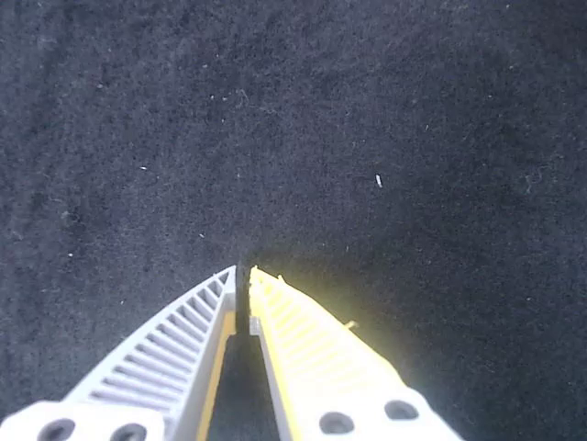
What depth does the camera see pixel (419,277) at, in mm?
approximately 138mm
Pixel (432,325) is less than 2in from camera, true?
no
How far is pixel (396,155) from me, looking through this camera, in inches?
approximately 6in
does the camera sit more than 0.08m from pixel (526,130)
yes
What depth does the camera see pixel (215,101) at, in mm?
approximately 141mm
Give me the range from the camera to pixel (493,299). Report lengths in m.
approximately 0.14m
